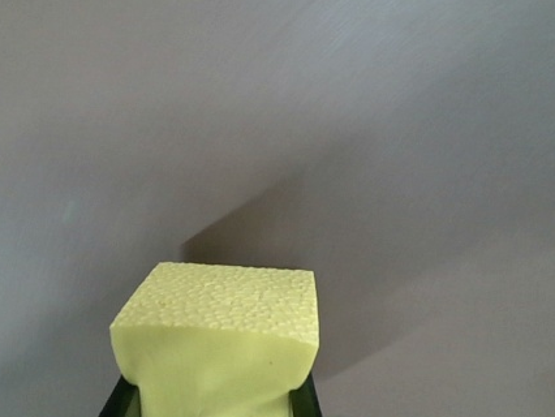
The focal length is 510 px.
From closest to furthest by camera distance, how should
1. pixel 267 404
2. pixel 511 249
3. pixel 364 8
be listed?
pixel 267 404, pixel 364 8, pixel 511 249

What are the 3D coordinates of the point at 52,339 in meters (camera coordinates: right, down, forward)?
(-0.097, 0.057, 0.212)

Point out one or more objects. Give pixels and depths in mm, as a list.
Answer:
- yellow cube (215,382): 130 mm

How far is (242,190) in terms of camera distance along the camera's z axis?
0.202 metres

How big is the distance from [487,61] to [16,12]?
0.589 ft

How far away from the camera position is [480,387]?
223 mm

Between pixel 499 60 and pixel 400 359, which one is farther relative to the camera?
pixel 400 359

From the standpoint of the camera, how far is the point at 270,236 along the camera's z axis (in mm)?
206

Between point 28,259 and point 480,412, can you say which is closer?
point 28,259

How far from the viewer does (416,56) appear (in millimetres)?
193

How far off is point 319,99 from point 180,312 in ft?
0.331

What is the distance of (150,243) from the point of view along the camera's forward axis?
0.672 feet

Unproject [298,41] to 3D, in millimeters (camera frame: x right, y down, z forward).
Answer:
(8, -63, 190)

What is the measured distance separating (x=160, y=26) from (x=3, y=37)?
0.061m

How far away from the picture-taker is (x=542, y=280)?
21.4 centimetres

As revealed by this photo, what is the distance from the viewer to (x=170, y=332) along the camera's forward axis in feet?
0.421

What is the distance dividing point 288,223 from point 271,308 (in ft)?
0.216

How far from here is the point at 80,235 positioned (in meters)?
0.203
